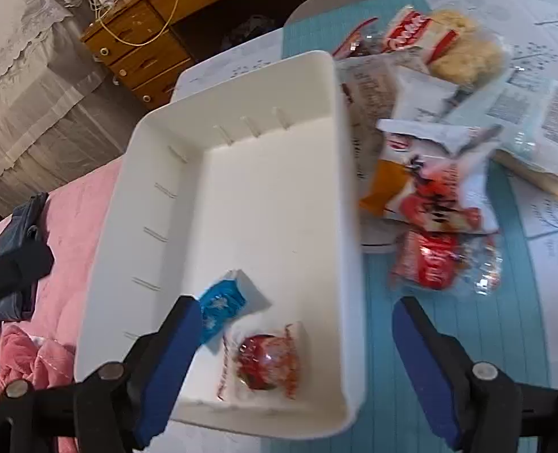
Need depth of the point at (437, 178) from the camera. 20.3 cm
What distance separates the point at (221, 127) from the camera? 40.7 cm
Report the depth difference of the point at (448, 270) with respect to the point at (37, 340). -45.8 cm
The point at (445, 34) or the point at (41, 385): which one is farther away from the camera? The point at (41, 385)
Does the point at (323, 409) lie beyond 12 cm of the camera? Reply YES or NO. YES
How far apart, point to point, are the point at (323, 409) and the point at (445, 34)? 38.7 cm
